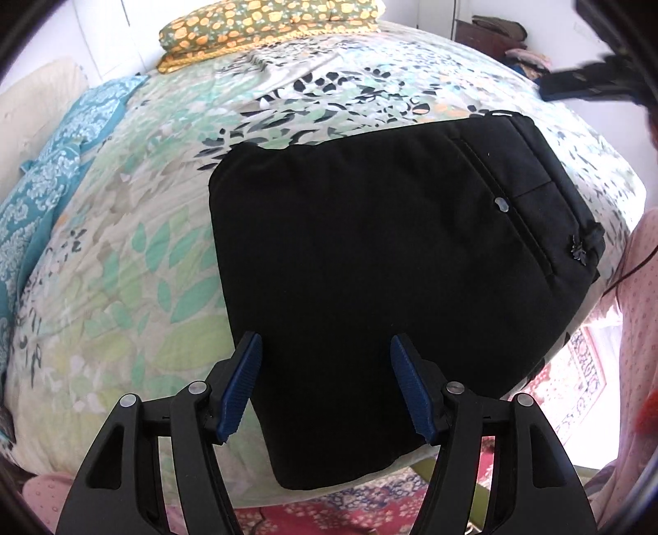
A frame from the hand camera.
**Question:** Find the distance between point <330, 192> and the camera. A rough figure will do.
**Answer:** 17 centimeters

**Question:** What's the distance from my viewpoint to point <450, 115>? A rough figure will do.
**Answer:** 31 centimeters

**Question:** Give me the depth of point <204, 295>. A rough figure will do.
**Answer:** 19 centimeters

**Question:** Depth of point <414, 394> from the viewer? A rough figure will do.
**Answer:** 8 centimeters

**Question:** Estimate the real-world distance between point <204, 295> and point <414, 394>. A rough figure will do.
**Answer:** 17 centimeters

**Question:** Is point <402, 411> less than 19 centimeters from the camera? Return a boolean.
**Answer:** true

